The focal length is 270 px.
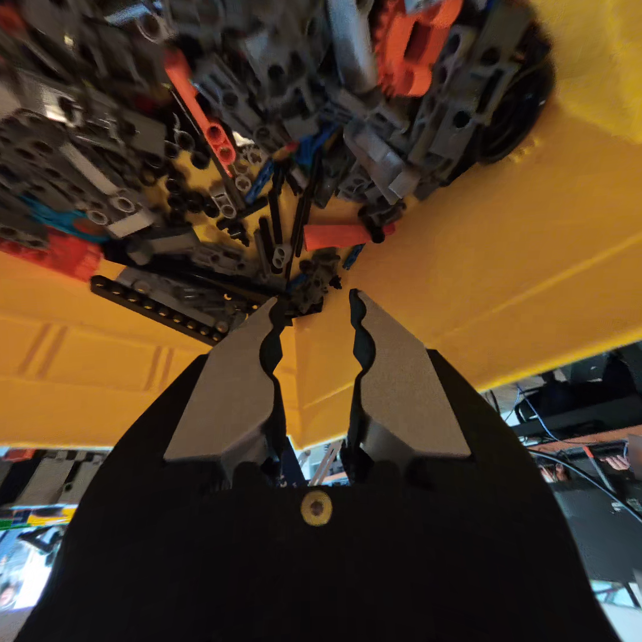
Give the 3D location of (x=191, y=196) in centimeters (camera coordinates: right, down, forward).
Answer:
(-6.2, -6.0, 12.9)

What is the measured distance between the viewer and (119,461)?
6.2 centimetres

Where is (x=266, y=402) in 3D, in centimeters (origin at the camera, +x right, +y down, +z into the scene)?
(-1.5, 2.3, 7.6)

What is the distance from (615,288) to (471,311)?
41 mm

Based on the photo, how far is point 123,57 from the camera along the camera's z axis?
8.6 centimetres

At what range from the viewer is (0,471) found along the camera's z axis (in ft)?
0.704

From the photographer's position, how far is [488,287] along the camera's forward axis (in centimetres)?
11.0

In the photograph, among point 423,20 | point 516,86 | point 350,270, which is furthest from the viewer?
point 350,270

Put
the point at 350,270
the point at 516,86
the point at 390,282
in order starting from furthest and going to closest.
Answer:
1. the point at 350,270
2. the point at 390,282
3. the point at 516,86

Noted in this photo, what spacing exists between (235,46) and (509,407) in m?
3.839

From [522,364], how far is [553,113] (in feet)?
0.317

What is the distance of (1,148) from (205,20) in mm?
85

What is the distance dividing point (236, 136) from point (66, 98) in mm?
53

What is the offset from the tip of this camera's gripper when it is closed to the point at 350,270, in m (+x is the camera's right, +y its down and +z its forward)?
(0.021, -0.020, 0.025)

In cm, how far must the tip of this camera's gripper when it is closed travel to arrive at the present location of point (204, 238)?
7.3

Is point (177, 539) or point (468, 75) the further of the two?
point (468, 75)

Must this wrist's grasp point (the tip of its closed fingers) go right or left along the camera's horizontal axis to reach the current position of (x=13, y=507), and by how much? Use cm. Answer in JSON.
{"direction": "left", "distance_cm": 22.5}

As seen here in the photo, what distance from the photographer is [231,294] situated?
169mm

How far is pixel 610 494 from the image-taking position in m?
0.983

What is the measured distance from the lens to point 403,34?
0.078 m

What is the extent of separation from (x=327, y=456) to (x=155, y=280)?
0.565 metres

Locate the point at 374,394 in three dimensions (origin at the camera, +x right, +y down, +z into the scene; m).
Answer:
(0.016, 0.021, 0.078)

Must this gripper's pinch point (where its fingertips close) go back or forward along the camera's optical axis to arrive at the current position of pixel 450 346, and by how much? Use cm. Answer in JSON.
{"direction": "back", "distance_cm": 3.5}

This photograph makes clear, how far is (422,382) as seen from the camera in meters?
0.082

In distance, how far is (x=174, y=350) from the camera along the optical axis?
0.162m

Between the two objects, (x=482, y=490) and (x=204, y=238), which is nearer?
(x=482, y=490)
